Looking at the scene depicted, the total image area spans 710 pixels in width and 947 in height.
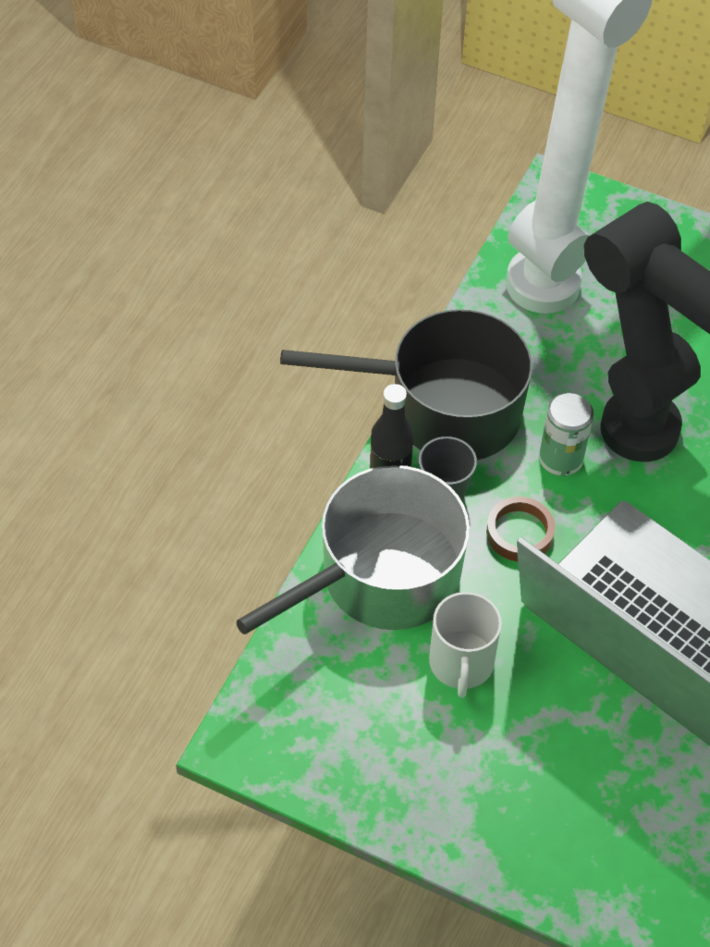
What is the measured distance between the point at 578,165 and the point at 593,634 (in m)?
0.689

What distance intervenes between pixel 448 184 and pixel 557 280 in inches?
47.58

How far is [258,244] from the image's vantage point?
367.2cm

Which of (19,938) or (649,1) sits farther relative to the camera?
(19,938)

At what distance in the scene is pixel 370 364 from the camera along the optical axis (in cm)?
247.3

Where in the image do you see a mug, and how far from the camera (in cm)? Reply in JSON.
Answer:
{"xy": [464, 632], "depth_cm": 235.6}

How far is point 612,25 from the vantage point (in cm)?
223.5

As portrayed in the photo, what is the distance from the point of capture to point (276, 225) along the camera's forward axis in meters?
3.705

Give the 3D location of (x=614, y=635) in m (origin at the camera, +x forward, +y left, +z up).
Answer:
(2.202, -0.335, -0.209)

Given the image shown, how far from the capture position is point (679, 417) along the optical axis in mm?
2535

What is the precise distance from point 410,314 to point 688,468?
45.49 inches

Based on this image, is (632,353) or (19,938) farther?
(19,938)

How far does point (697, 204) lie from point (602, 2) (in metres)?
1.603

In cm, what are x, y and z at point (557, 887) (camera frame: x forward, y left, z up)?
(215.3, -25.6, -52.2)

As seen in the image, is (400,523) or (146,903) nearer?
(400,523)

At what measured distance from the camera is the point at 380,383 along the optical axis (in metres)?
3.464

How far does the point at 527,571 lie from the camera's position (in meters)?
2.258

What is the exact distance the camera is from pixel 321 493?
130.22 inches
